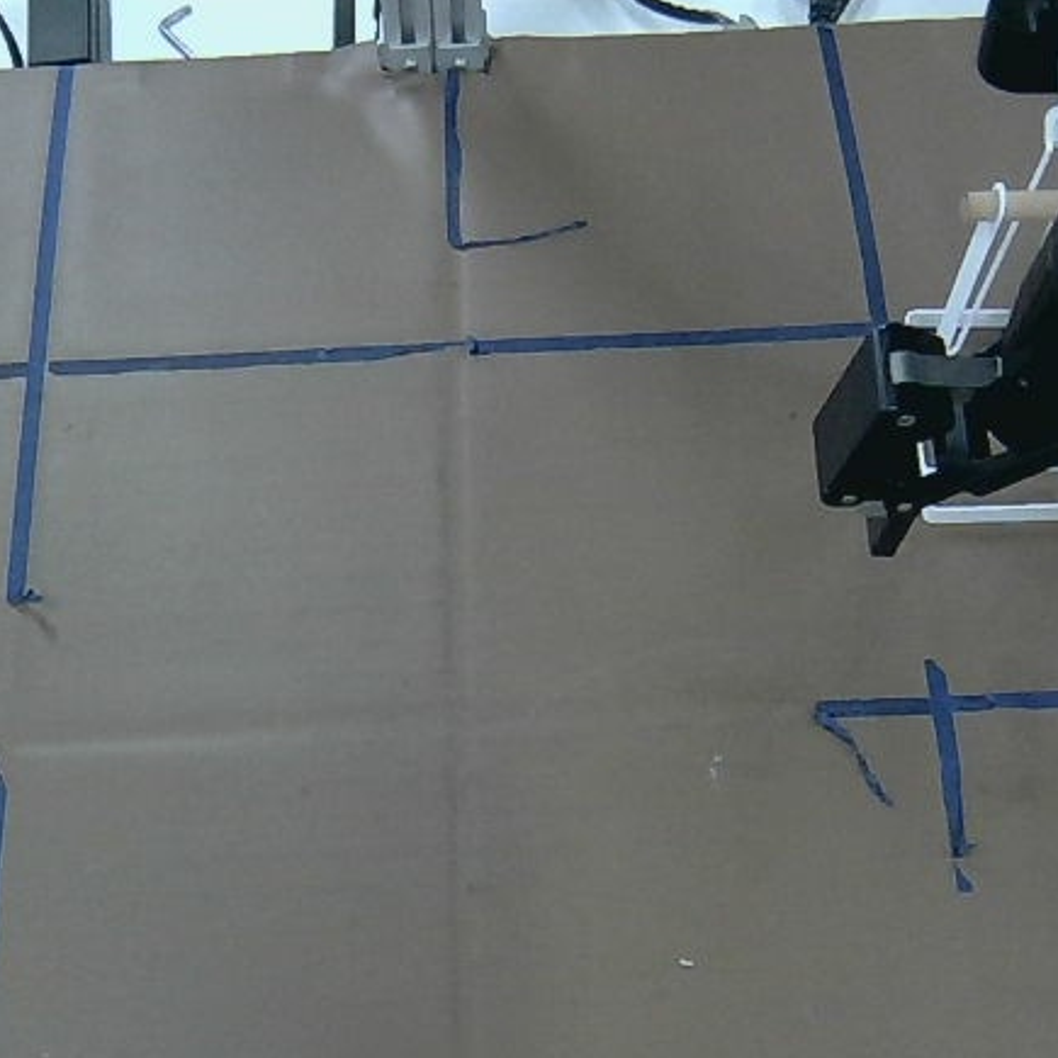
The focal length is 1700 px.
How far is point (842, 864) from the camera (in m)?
0.84
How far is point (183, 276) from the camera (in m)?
1.01
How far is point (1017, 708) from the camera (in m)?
0.87
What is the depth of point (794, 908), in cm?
83.2
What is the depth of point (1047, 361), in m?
0.43
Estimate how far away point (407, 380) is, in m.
0.98
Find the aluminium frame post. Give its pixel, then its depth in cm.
(434, 18), 103.1 cm
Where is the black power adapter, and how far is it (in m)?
(69, 13), 1.202 m
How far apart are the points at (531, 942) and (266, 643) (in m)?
0.22
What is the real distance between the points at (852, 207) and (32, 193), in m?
0.50
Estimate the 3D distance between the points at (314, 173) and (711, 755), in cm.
44.8
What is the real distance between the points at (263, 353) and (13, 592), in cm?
20.3
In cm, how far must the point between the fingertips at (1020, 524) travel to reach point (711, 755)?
32.8
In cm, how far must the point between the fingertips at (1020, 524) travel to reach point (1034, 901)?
32.9
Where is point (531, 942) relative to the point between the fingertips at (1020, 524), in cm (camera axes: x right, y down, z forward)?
-14.2, 16.8, 27.9
